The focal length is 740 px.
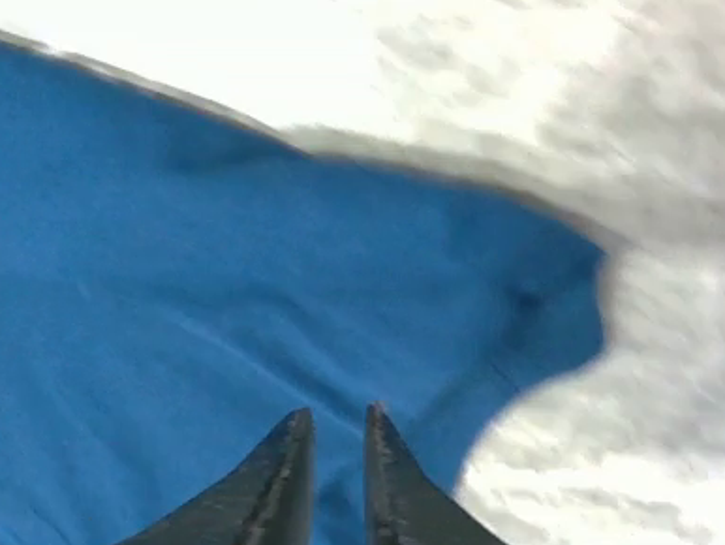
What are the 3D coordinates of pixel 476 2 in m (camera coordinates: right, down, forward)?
(0.025, -0.060, 0.170)

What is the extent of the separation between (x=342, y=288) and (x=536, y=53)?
0.08m

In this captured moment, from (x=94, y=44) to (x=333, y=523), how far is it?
179 mm

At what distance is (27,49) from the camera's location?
21.2 cm

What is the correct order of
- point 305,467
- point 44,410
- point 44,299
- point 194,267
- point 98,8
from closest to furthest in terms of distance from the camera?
point 305,467
point 98,8
point 194,267
point 44,299
point 44,410

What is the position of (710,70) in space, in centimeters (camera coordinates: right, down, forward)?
(7.5, -4.3, 16.2)

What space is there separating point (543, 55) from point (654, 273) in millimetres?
62

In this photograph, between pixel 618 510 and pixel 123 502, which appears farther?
pixel 123 502

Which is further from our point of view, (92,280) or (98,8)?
(92,280)

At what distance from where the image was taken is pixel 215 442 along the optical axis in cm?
26.5

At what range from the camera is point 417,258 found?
20.4 cm

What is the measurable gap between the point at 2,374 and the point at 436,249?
0.604ft

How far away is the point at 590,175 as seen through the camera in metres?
0.18

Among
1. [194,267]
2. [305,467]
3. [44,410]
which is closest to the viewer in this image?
[305,467]

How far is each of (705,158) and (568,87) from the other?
0.117ft

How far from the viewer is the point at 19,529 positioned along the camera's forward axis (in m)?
0.34

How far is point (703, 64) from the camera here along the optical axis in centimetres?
16.2

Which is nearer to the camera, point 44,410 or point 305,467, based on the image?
point 305,467

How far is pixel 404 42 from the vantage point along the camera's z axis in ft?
0.59

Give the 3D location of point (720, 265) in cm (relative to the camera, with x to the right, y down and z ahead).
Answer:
(8.8, -0.2, 18.2)

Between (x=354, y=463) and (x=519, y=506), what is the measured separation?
2.27 inches

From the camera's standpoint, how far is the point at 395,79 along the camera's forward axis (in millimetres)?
185

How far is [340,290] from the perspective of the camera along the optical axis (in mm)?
215
